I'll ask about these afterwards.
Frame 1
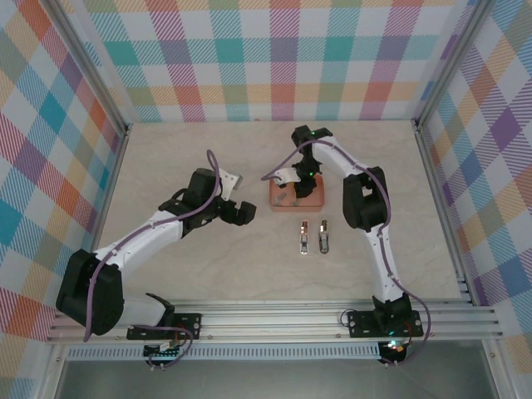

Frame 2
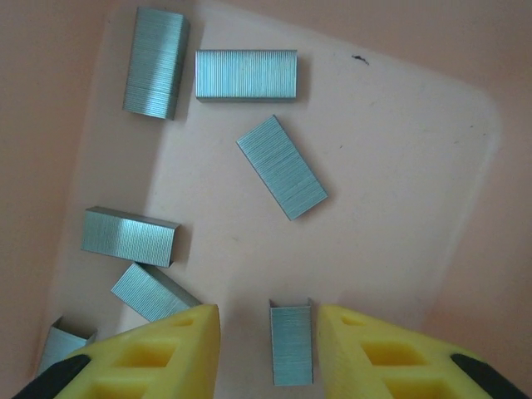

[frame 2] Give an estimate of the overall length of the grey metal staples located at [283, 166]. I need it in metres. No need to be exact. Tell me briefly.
Measured end to end, the grey metal staples located at [283, 166] is approximately 0.03 m.
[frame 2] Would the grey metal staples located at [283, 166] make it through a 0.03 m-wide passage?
yes
